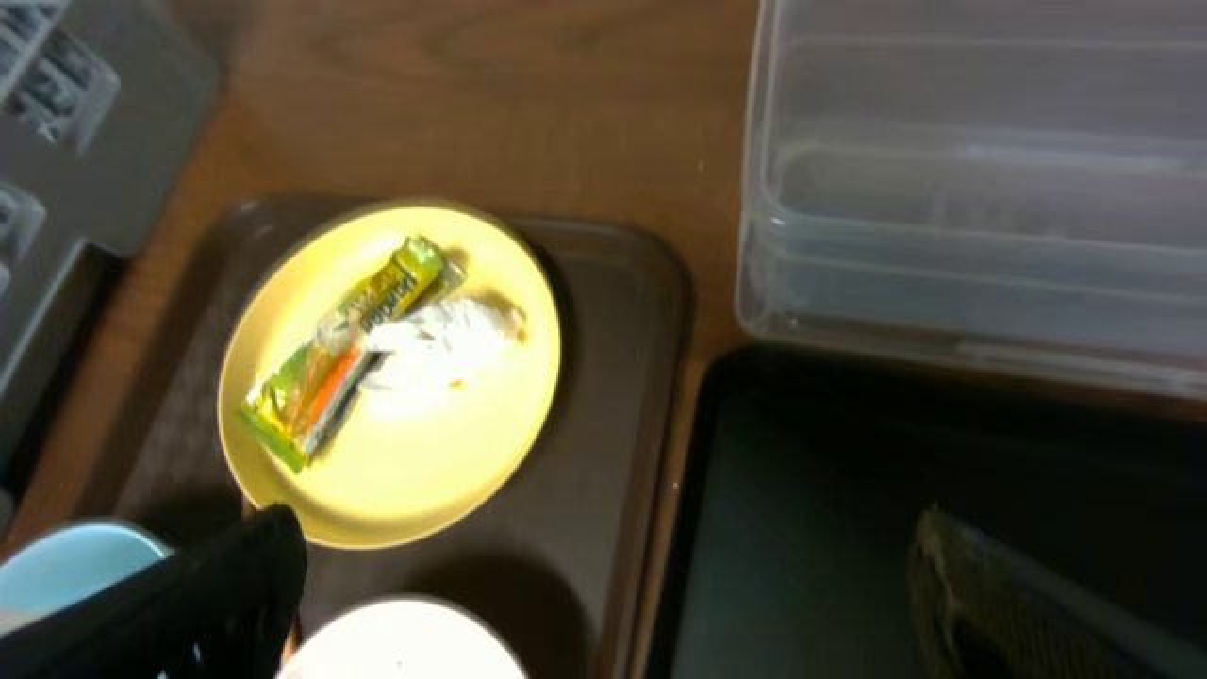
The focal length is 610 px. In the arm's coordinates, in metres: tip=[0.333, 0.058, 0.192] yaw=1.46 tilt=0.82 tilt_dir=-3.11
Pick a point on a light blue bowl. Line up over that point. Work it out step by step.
Light blue bowl: pixel (95, 553)
Where the gripper would land: (666, 577)
Gap right in the image ≈ -0.262 m
Gap up in the image ≈ 0.007 m
Image right, in the arm's axes = (cos(yaw), sin(yaw)) = (cos(1.46), sin(1.46)) = (0.111, 0.994)
Image up, in the arm's axes = (-sin(yaw), cos(yaw)) = (-0.994, 0.111)
Move = gap right * image right + gap up * image up = -0.262 * (0.111, 0.994) + 0.007 * (-0.994, 0.111) = (-0.036, -0.260) m
Goal = tip + move = (0.333, 0.058) + (-0.036, -0.260) = (0.297, -0.202) m
Length of the move = sqrt((-0.036)^2 + (-0.260)^2) = 0.262 m
Already lined up (within 0.02 m)? 0.262 >= 0.02, so no
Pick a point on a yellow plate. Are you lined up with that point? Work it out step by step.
Yellow plate: pixel (408, 470)
Where the gripper would land: (666, 577)
Gap right in the image ≈ -0.128 m
Gap up in the image ≈ 0.049 m
Image right, in the arm's axes = (cos(yaw), sin(yaw)) = (cos(1.46), sin(1.46)) = (0.111, 0.994)
Image up, in the arm's axes = (-sin(yaw), cos(yaw)) = (-0.994, 0.111)
Move = gap right * image right + gap up * image up = -0.128 * (0.111, 0.994) + 0.049 * (-0.994, 0.111) = (-0.063, -0.122) m
Goal = tip + move = (0.333, 0.058) + (-0.063, -0.122) = (0.270, -0.064) m
Length of the move = sqrt((-0.063)^2 + (-0.122)^2) = 0.137 m
Lined up (within 0.02 m)? 0.137 >= 0.02, so no
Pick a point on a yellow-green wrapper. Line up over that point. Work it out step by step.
Yellow-green wrapper: pixel (295, 408)
Where the gripper would land: (666, 577)
Gap right in the image ≈ -0.186 m
Gap up in the image ≈ 0.079 m
Image right, in the arm's axes = (cos(yaw), sin(yaw)) = (cos(1.46), sin(1.46)) = (0.111, 0.994)
Image up, in the arm's axes = (-sin(yaw), cos(yaw)) = (-0.994, 0.111)
Move = gap right * image right + gap up * image up = -0.186 * (0.111, 0.994) + 0.079 * (-0.994, 0.111) = (-0.099, -0.176) m
Goal = tip + move = (0.333, 0.058) + (-0.099, -0.176) = (0.234, -0.118) m
Length of the move = sqrt((-0.099)^2 + (-0.176)^2) = 0.202 m
Already lined up (within 0.02 m)? 0.202 >= 0.02, so no
